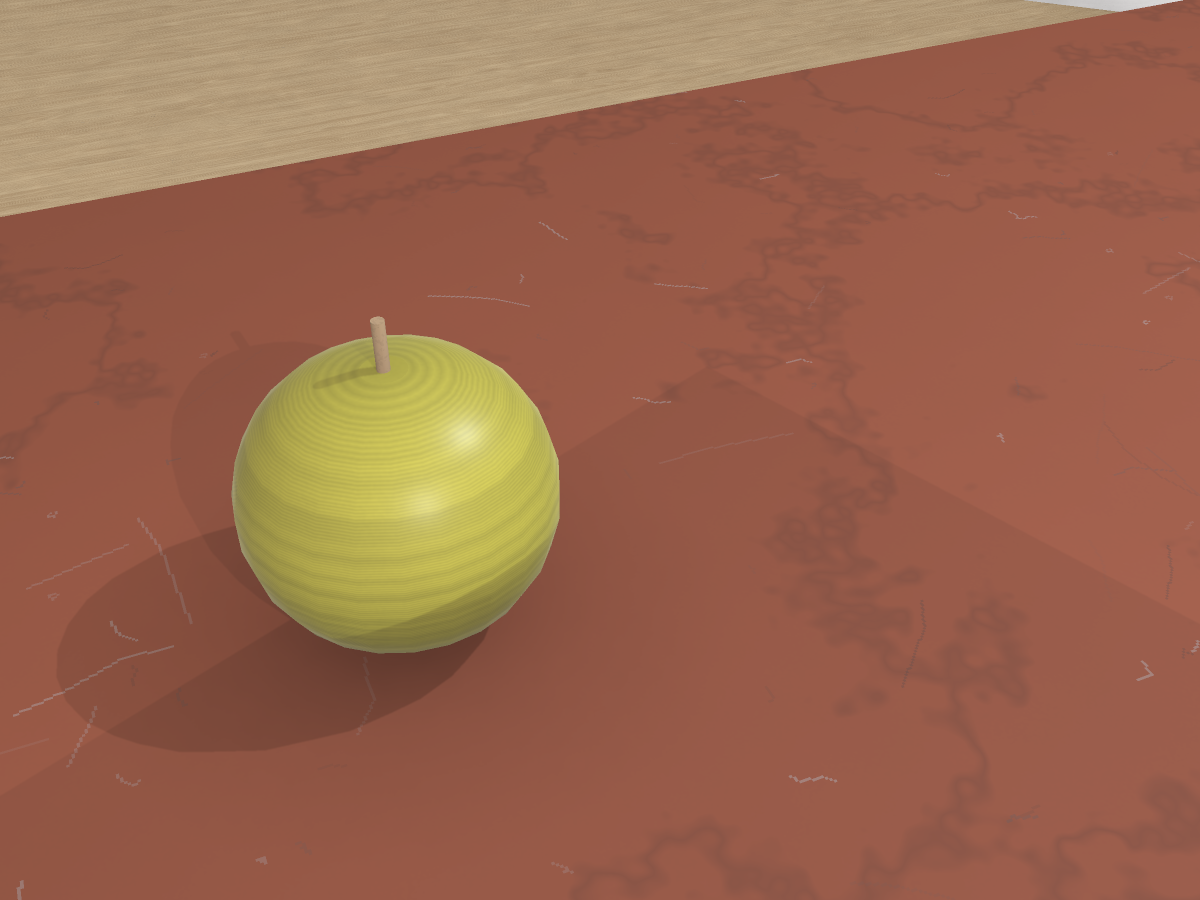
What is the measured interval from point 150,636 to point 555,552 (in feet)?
0.27

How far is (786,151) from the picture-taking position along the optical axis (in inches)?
17.10

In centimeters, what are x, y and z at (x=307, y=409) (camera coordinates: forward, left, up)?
(23.4, 5.1, 0.7)

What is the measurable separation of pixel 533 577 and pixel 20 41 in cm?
302.0

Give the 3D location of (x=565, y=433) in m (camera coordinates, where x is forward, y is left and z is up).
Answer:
(0.316, 0.008, 0.004)

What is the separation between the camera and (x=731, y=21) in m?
2.93

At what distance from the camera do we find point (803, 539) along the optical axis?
0.939 ft

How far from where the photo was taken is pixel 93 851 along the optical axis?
0.23m

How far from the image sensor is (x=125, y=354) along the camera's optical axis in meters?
0.34

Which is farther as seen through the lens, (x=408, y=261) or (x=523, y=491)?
(x=408, y=261)

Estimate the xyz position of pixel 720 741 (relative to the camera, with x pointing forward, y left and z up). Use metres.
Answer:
(0.243, -0.022, -0.052)

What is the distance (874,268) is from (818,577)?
0.13 meters

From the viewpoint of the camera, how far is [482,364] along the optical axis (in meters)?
0.25

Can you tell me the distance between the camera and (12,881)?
22.1 cm

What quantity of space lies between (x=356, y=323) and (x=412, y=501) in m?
0.14

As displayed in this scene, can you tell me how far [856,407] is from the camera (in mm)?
324

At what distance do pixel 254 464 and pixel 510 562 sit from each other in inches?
1.88

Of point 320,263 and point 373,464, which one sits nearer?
point 373,464

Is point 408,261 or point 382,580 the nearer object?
point 382,580

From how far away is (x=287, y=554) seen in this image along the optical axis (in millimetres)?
231

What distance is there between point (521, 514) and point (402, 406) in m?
0.03
